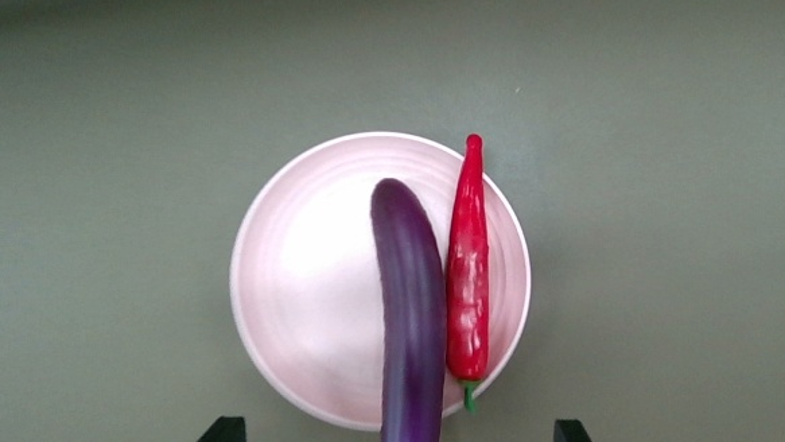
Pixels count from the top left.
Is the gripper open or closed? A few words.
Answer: It is open.
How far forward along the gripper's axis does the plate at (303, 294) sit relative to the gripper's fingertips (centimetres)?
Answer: around 20.2 centimeters
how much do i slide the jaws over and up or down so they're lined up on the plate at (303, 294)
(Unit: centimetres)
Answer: 8.2 centimeters to the left, 0.1 centimeters up
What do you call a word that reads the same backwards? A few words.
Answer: A palindrome.
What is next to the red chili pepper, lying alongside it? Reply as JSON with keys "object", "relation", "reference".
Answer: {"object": "purple eggplant", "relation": "next to", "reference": "red chili pepper"}
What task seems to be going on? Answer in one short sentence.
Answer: The gripper seems to be placing vegetables on a plate or picking them up from it.
